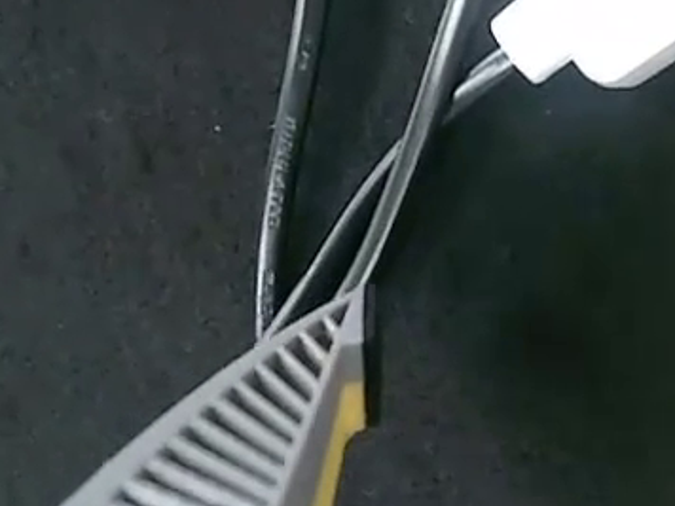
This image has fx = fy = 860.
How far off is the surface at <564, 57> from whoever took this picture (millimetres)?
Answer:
119
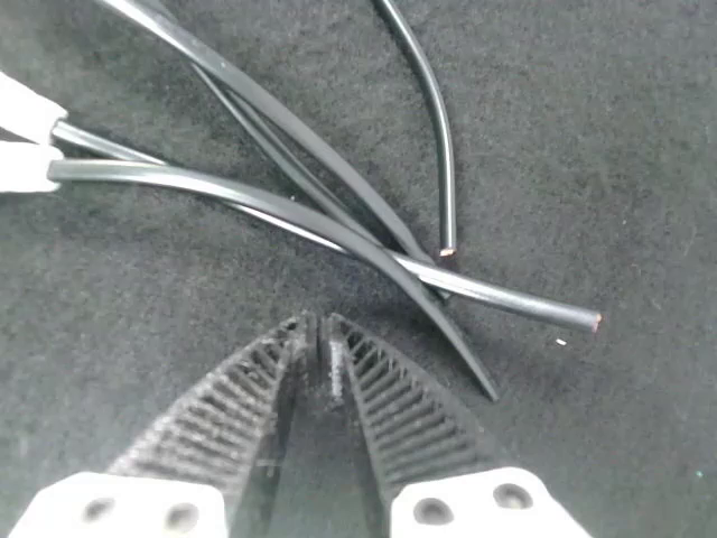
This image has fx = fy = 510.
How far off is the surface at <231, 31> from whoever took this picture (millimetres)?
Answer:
129
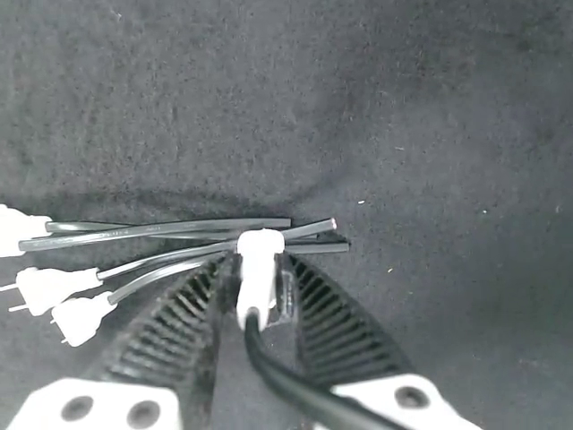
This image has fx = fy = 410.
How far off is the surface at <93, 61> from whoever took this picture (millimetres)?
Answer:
181
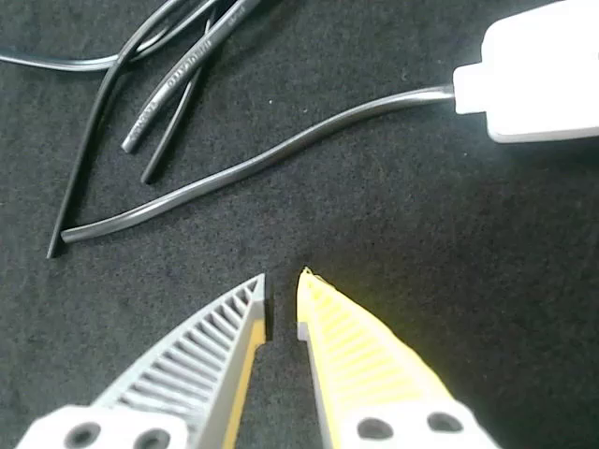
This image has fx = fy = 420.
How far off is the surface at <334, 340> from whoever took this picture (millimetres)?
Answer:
98
